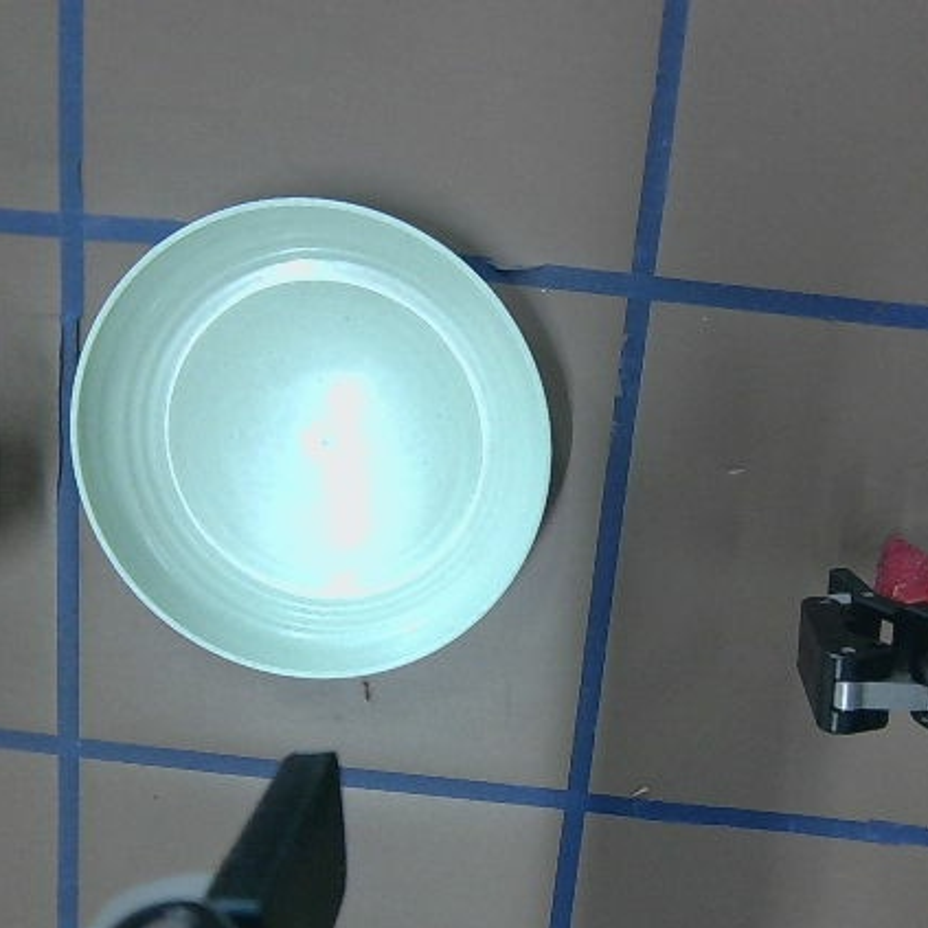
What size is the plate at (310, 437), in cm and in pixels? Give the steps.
Physical size ≈ 19.7 cm
Edge pixels: (71, 437), (549, 437)
Apparent size = 549 - 71 = 478 px
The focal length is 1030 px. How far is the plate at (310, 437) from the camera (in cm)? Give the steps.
Distance from the camera = focal length · physical size / apparent size = 1030 · 19.7 / 478 = 42.4 cm
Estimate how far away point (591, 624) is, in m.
0.462
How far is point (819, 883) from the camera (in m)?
0.489
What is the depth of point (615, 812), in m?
0.483
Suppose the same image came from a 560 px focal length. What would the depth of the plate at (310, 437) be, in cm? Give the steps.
Distance from the camera = focal length · physical size / apparent size = 560 · 19.7 / 478 = 23.1 cm
